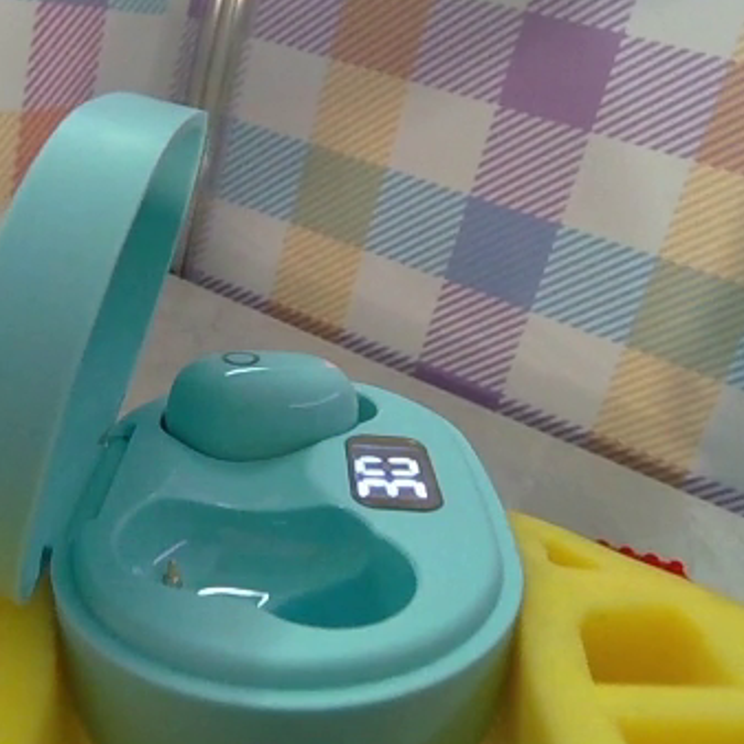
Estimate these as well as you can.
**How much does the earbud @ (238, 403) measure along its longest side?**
0.020 m

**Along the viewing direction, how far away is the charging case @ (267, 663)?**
0.056 m

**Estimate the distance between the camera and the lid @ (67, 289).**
0.054 m

